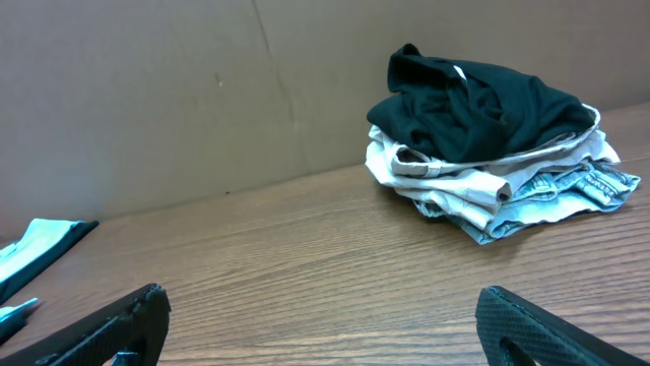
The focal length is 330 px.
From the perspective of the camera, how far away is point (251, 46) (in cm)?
52.6

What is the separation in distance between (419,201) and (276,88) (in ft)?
1.043

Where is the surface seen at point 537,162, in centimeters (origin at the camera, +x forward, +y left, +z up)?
(34.6, -22.8, 2.1)

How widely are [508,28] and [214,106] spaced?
49.3 cm

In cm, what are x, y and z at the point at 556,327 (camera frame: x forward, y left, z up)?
(6.6, -4.8, -3.0)

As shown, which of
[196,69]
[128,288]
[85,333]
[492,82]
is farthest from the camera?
[196,69]

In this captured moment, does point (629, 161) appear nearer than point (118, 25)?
Yes

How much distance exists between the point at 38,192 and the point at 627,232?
0.997 meters

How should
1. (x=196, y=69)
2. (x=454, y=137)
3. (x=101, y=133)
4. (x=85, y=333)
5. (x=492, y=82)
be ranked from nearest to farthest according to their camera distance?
(x=85, y=333)
(x=454, y=137)
(x=492, y=82)
(x=196, y=69)
(x=101, y=133)

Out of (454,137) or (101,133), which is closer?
(454,137)

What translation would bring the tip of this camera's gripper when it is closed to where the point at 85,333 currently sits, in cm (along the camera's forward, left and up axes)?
(-3.1, 4.6, 0.5)

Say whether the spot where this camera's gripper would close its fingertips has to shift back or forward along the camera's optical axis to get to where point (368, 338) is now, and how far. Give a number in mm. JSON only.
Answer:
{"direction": "forward", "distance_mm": 198}

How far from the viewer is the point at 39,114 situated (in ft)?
2.001

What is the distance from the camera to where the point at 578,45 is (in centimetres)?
50.6

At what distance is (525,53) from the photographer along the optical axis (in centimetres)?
51.6

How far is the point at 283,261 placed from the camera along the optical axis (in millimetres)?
428

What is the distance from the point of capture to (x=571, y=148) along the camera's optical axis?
0.341 m

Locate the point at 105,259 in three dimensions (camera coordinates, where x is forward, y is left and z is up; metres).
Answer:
(0.576, 0.383, -0.138)

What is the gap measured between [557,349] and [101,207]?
85.1 centimetres

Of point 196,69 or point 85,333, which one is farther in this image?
point 196,69

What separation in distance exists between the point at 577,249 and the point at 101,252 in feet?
2.370

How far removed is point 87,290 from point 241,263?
25.7 centimetres

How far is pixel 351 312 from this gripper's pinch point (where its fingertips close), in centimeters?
24.9

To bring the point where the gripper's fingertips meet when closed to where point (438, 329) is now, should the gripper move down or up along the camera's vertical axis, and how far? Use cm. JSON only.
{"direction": "down", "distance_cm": 9.2}

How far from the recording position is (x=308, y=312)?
1.111 feet

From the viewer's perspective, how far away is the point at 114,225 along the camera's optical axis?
708 millimetres

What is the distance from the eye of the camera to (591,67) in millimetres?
521
